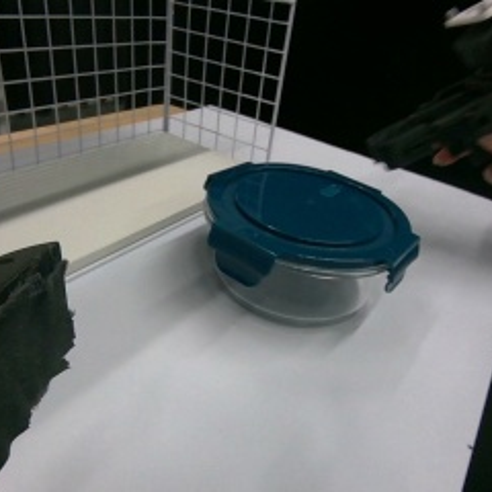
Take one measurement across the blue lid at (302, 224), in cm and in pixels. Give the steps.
True span ≈ 13.8 cm
Edges: (212, 221), (411, 229)
Span in the image = √((411 - 212)² + (229 - 221)²) = 199 px
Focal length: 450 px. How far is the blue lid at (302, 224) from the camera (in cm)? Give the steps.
Distance from the camera = focal length · true span / span in the image = 450 · 13.8 / 199 = 31.2 cm
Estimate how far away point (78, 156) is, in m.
0.463
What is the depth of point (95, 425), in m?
0.224
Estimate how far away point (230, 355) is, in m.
0.278
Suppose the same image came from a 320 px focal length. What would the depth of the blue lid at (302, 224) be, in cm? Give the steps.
Distance from the camera = focal length · true span / span in the image = 320 · 13.8 / 199 = 22.2 cm
